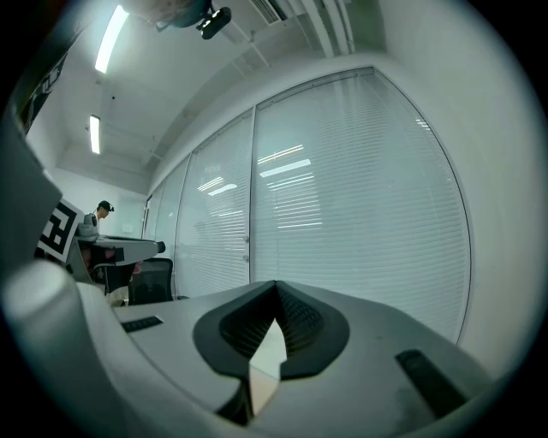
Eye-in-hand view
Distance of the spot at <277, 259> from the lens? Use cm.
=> 63.3 cm
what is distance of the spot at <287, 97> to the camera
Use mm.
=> 839 mm
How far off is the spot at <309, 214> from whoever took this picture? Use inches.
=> 23.5 in
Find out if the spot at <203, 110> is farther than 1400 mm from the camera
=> yes
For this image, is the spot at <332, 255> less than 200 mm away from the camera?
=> no
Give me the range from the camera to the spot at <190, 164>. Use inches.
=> 57.7 in
